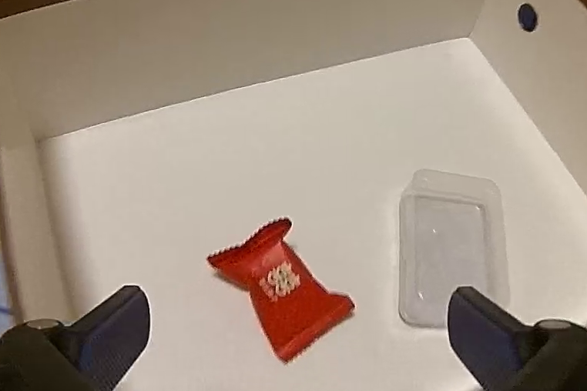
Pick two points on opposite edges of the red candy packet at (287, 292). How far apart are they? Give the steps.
True span ≈ 6.4 cm
Edges: (248, 238), (320, 337)
Span in pixels = √((320 - 248)² + (337 - 238)²) = 122 px
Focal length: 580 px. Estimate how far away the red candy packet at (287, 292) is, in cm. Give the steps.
Distance = focal length · true span / span in pixels = 580 · 6.4 / 122 = 30.4 cm
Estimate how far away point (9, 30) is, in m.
0.270
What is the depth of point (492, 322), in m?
0.117
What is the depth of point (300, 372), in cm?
28.5
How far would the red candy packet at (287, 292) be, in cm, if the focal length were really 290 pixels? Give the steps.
Distance = focal length · true span / span in pixels = 290 · 6.4 / 122 = 15.2 cm
